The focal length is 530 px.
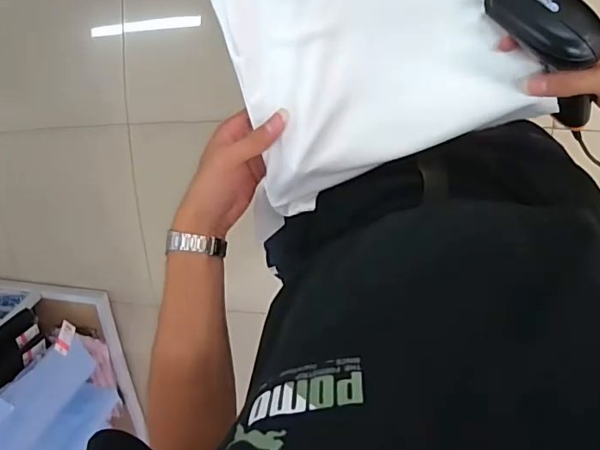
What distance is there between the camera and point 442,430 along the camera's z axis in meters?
0.311

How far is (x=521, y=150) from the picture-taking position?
1.711 feet

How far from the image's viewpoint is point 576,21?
345 millimetres

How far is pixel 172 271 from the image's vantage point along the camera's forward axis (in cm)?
47.7

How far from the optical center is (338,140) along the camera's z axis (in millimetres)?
478

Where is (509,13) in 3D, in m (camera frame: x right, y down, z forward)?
(0.156, -0.166, 0.363)

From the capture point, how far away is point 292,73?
444 mm

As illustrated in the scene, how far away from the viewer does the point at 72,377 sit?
4.081 feet

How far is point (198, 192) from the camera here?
47.6 centimetres

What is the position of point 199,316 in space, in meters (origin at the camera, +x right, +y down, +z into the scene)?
(-0.094, 0.082, 0.474)

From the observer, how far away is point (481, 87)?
0.434m
